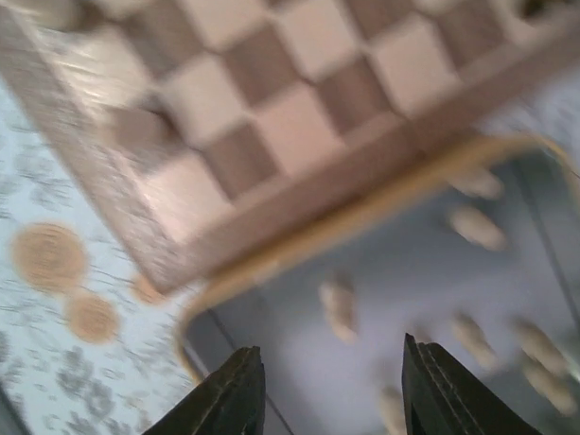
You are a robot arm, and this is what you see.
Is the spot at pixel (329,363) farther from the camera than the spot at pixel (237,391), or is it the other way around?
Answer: the spot at pixel (329,363)
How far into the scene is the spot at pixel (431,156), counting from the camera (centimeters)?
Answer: 18.3 cm
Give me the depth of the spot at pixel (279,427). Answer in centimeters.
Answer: 24.3 cm
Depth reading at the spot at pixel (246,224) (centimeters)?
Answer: 19.6 cm
